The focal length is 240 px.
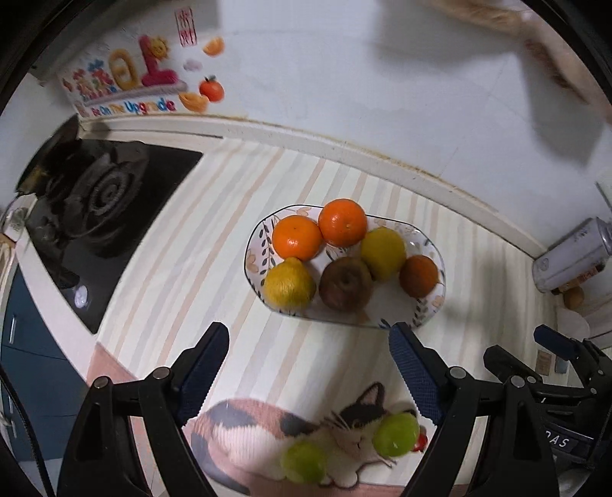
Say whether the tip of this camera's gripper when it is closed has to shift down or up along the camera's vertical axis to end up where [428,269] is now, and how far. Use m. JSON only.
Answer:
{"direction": "up", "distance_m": 0.023}

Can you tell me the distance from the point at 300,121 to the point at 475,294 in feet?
1.361

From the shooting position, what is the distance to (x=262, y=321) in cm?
28.9

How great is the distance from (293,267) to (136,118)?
2.054 feet

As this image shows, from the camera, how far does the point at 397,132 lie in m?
0.304

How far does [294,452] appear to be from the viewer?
197 mm

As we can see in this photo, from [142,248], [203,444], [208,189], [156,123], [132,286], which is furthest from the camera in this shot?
[156,123]

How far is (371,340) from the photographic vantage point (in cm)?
28.5

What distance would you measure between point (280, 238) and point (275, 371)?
0.537 ft

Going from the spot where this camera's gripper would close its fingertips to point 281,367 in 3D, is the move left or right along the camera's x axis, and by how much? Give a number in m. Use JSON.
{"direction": "left", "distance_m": 0.032}

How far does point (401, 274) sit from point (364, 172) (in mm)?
210

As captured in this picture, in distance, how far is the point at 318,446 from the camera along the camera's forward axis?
226 millimetres

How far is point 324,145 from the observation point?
371mm

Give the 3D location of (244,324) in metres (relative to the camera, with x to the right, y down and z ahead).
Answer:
(-0.080, 0.083, 0.287)

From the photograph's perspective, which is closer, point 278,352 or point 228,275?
point 278,352

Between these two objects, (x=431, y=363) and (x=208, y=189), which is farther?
(x=208, y=189)

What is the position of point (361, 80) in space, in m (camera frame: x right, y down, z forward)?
(0.074, -0.247, 0.247)

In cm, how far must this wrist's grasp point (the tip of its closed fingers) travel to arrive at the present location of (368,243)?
17.2

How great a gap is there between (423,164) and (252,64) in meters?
0.326

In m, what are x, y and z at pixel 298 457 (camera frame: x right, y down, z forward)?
(-0.009, 0.216, 0.189)

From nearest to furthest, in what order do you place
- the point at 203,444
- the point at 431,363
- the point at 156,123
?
the point at 431,363, the point at 203,444, the point at 156,123

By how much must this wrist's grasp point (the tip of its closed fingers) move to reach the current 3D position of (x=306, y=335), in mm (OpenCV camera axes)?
(-1, 61, 154)

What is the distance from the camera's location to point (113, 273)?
0.978ft

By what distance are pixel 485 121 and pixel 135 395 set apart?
0.420 meters

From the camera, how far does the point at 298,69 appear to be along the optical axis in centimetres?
25.9

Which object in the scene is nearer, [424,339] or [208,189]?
[424,339]

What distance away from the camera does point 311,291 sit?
0.255 m
